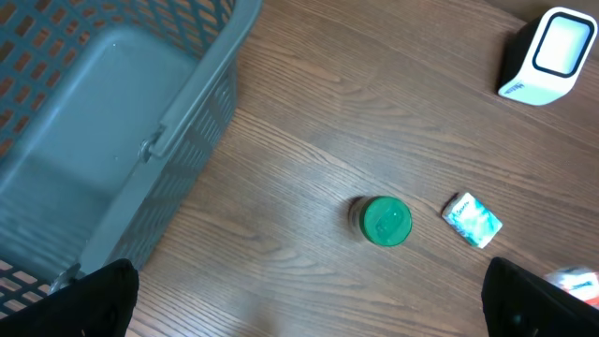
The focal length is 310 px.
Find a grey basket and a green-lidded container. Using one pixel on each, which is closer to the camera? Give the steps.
Grey basket: pixel (119, 70), depth ≈ 46.9 cm
Green-lidded container: pixel (379, 213), depth ≈ 39.5 cm
Depths: 39.5 < 46.9
Closer: green-lidded container
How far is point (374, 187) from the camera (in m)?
0.485
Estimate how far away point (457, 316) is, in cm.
47.4
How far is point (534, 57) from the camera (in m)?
0.457
